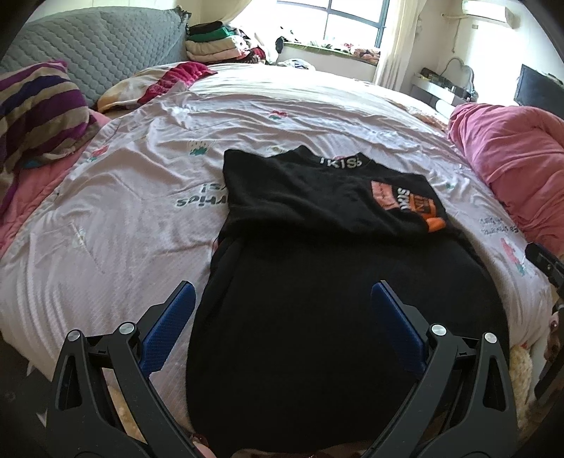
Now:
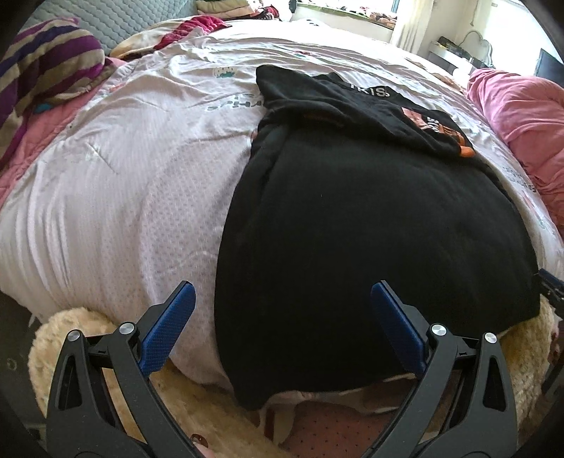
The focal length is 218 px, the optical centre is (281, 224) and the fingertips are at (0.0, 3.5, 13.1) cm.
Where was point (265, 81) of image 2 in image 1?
[229, 173]
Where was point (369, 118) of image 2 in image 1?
[326, 219]
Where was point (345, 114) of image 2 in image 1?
[301, 217]
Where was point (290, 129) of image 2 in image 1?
[244, 244]
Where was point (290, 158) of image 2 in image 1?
[240, 282]
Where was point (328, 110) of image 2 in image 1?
[282, 218]
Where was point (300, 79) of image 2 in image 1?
[263, 167]
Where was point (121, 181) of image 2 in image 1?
[106, 281]
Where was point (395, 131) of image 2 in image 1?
[354, 226]
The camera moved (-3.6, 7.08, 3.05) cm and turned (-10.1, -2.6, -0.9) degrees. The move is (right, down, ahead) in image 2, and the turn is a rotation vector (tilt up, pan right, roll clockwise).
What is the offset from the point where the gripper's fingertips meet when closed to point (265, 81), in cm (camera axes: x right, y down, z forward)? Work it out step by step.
Same point in image 1: (229, 173)
Lens distortion: too large to triangulate
Depth by eye ≈ 25.1 cm
Right of the camera ≈ -2.3 cm
Down from the camera ≈ -19.5 cm
From the fingertips = (right, down, depth) - fingertips = (-2.3, -19.5, 25.1) - (0.0, 3.5, 13.1) = (-2.3, -23.0, 12.0) cm
Between the fingers? no
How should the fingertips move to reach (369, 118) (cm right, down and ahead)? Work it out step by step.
Same point in image 1: (326, 219)
Lens distortion: too large to triangulate
Depth by eye ≈ 21.3 cm
Right of the camera ≈ 10.0 cm
Down from the camera ≈ -12.1 cm
From the fingertips = (right, down, depth) - fingertips = (10.0, -12.1, 21.3) - (0.0, 3.5, 13.1) = (10.0, -15.6, 8.2) cm
Between the fingers? no
